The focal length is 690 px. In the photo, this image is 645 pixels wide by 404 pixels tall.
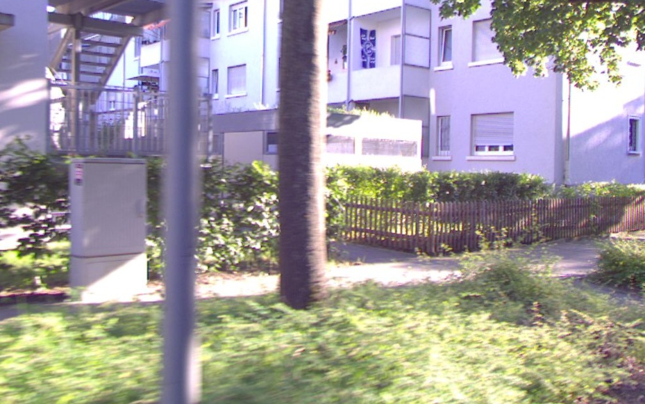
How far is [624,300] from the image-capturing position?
8.16 meters

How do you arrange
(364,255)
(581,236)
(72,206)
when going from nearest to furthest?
1. (72,206)
2. (364,255)
3. (581,236)

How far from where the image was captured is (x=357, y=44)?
26075 millimetres

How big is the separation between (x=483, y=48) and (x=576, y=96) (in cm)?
342

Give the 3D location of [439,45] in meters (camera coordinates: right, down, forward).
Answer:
(4.11, -5.36, 24.73)

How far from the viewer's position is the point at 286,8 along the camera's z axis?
4365 millimetres

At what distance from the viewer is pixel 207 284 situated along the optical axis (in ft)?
26.1

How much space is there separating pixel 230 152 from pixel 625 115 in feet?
49.9

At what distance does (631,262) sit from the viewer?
31.1ft

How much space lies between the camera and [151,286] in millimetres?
7739

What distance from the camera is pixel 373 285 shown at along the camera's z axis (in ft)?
27.3

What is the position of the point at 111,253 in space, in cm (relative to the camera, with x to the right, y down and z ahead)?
(-222, 52, 710)

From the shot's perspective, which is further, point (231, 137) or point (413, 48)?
point (413, 48)

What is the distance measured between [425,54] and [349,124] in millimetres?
10345

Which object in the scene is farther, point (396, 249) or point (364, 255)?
point (396, 249)

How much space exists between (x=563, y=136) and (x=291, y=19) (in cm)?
1883

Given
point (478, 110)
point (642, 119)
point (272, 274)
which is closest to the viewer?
point (272, 274)

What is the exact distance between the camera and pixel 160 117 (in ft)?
45.2

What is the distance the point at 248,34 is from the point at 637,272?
26197 mm

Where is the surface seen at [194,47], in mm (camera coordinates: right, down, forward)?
(-477, -552, 2516)

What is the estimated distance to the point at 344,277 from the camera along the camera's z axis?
8.88m

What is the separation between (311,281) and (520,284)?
2.46 meters
